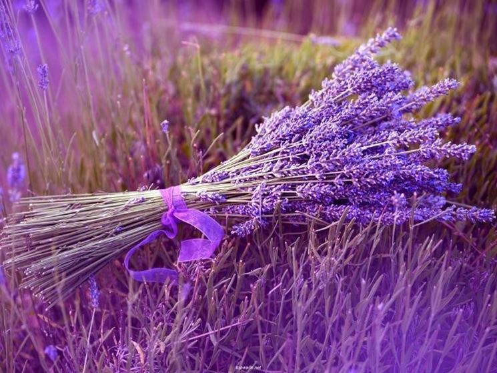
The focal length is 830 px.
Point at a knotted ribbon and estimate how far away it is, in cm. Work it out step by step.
Position in the image: (171, 231)
Edge pixels: (140, 279), (200, 211)
Span in the image = √((200 - 140)² + (279 - 211)²) = 91 px
Physical span ≈ 7.5 cm
Distance from the camera = focal length × physical span / span in the image = 830 × 7.5 / 91 = 68.4 cm
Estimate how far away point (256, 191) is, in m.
0.675
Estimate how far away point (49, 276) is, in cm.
67.1
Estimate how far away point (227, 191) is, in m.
0.691
